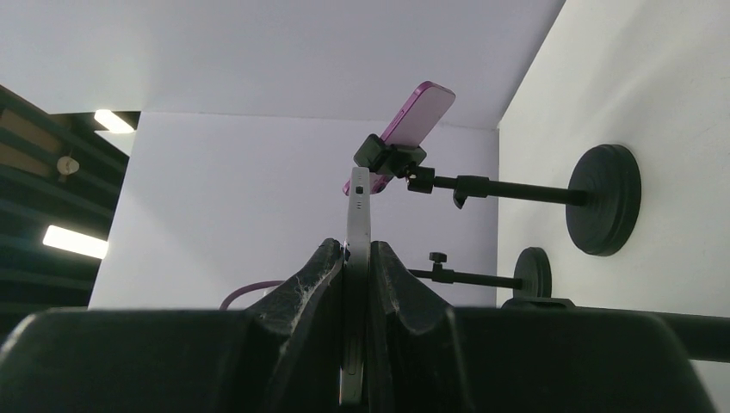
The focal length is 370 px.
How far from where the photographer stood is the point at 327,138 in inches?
37.08

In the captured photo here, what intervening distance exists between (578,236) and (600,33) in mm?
237

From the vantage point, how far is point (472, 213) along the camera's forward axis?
866 mm

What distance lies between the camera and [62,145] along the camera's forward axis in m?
2.31

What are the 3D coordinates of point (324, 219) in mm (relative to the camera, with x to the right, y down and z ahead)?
(-90, 36, 881)

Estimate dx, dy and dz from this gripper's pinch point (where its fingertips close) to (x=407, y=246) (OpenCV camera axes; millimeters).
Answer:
(107, 77, 702)

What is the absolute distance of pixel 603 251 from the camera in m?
0.35

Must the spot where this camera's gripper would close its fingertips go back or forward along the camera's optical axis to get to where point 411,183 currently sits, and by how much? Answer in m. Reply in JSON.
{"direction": "forward", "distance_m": 0.239}

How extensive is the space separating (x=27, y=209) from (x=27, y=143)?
1.349 ft

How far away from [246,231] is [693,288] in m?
0.81

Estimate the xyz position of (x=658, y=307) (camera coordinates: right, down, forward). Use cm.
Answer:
(23.0, 8.0, 28.5)

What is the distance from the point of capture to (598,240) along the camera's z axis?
35.4 centimetres

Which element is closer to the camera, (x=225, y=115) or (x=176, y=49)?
(x=176, y=49)

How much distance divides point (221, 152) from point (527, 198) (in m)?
0.78

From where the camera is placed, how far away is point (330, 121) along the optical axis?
3.132 feet

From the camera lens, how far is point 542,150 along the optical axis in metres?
0.57

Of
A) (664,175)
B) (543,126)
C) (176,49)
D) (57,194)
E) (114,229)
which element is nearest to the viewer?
(664,175)

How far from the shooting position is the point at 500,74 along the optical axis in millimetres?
731

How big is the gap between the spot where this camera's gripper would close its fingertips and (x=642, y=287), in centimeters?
28.5

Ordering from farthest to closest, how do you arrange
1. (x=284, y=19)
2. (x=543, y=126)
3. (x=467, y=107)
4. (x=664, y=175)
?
(x=467, y=107) → (x=284, y=19) → (x=543, y=126) → (x=664, y=175)

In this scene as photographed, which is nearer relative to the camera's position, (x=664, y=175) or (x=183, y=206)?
(x=664, y=175)

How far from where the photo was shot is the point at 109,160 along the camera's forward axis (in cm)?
259.8

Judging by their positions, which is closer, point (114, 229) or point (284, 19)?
point (284, 19)

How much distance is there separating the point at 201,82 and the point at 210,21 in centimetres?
20.3

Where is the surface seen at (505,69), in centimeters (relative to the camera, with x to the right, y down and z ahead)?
(27.8, -26.3, 71.5)

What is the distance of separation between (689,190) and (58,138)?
295.7cm

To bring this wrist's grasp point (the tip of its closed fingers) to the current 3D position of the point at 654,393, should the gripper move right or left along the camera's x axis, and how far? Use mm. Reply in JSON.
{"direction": "right", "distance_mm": 26}
